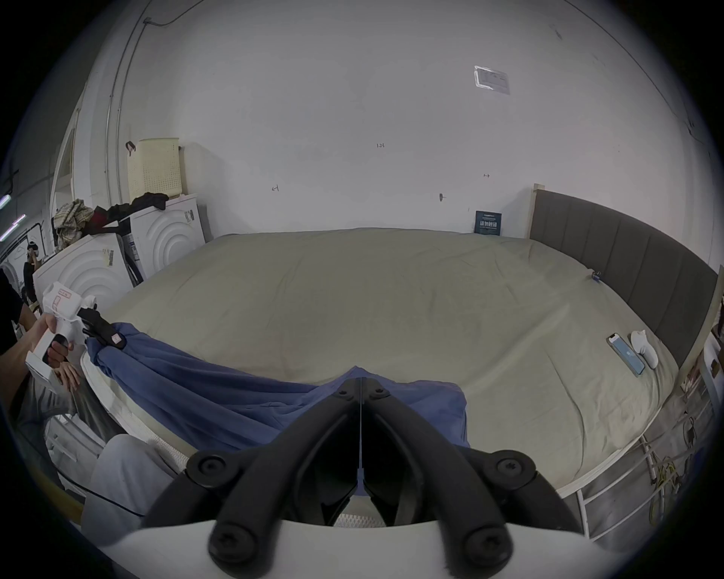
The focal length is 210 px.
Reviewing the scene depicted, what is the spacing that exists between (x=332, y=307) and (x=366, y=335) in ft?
0.395

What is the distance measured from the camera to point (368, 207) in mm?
1155

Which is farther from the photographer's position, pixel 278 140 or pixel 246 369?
pixel 278 140

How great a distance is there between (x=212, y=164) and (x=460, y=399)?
1.764 meters

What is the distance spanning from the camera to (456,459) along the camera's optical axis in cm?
4.5

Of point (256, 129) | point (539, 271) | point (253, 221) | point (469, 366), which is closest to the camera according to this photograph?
point (469, 366)

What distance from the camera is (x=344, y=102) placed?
871mm

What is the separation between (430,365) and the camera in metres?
0.320

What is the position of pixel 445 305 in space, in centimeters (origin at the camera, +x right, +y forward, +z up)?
(18.9, 46.1, -3.5)

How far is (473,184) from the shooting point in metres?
1.009

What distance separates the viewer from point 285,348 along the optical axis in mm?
363

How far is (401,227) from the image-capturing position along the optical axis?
1188 millimetres

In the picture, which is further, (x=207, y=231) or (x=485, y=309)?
(x=207, y=231)

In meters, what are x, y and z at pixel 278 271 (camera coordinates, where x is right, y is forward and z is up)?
(-0.267, 0.646, 0.057)

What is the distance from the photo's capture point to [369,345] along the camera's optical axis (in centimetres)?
36.7

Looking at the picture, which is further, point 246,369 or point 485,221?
point 485,221

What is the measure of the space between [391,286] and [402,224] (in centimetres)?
74.9

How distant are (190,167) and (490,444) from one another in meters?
2.036

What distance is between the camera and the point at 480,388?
0.879 ft

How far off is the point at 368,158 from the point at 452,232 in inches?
23.72

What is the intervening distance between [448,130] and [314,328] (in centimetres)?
118.9

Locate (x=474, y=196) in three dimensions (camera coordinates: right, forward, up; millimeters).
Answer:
(642, 1041, 536)

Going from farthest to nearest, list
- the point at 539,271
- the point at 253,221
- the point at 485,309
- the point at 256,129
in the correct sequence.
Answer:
the point at 253,221 → the point at 256,129 → the point at 539,271 → the point at 485,309
